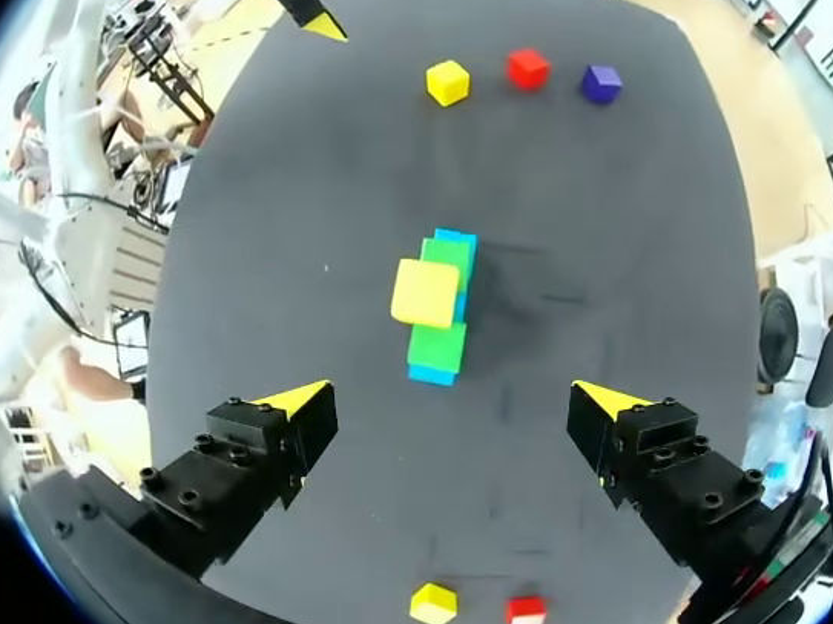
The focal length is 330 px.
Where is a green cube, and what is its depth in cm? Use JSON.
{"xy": [434, 348], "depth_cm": 18.4}
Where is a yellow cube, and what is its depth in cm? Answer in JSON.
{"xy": [448, 80], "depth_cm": 26.0}
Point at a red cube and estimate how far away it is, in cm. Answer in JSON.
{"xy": [526, 65], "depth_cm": 26.9}
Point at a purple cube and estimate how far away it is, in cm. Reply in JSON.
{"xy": [602, 83], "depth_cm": 27.0}
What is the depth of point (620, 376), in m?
0.239
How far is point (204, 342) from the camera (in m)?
0.232
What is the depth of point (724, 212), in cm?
27.6
